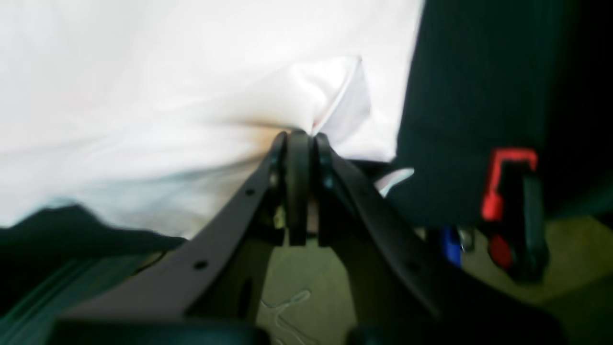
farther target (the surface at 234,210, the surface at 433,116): The surface at 433,116
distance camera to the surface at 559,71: 182 mm
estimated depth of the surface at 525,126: 195 mm
